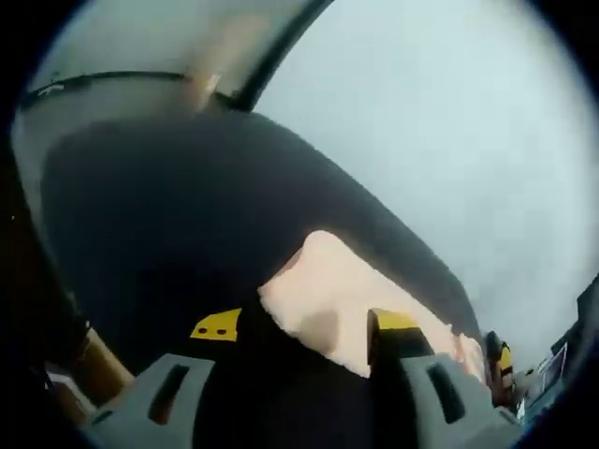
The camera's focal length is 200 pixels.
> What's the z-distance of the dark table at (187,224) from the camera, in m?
approx. 0.146 m
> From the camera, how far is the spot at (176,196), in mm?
approx. 157 mm
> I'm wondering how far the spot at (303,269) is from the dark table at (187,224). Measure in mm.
approx. 113 mm
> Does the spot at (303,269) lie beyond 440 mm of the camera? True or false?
false
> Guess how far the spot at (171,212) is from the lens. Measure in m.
approx. 0.143 m
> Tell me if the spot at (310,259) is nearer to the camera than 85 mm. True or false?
false
